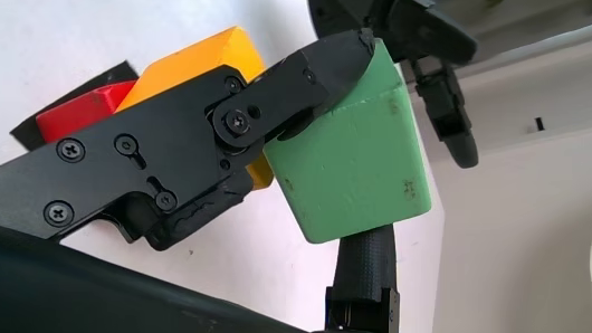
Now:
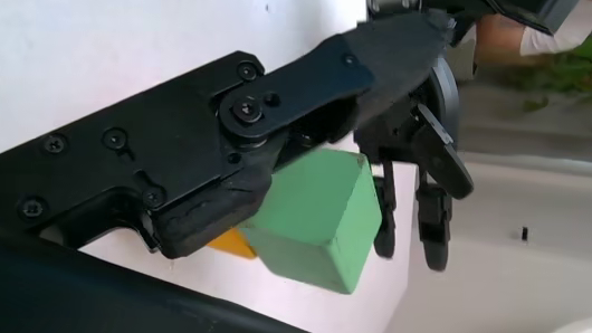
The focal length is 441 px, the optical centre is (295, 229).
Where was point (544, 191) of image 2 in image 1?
[542, 76]
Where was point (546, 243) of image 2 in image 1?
[562, 124]
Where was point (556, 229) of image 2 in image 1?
[570, 106]
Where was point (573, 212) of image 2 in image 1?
[580, 83]
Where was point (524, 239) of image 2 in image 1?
[541, 129]
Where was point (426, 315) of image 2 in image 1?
[475, 240]
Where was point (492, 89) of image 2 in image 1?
[449, 1]
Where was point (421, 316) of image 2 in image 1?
[471, 243]
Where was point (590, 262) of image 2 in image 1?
out of view
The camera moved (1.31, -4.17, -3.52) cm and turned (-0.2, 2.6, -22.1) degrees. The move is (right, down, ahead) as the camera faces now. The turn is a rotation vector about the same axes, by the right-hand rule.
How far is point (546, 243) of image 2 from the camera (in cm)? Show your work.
Match in image 1: (562, 124)
Lens distortion: small
Without the rotation = (562, 124) rotated by (0.2, -2.6, 22.1) degrees = (555, 227)
Disparity in y = 227 - 243 = -16 px
Pixels from centre = 227 - 229 = -2 px
Depth = (focal length * move down - pixels from centre * move ahead) / disparity = (441 * (-4.17) - (-2) * (-3.52)) / (-16) = (-1838.97 - 7.04) / (-16) = -1846.01 / (-16) = 115.4 cm
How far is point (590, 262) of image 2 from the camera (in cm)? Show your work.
Match in image 1: out of view, so can't triangulate
Depth by eye ~ 108.8 cm
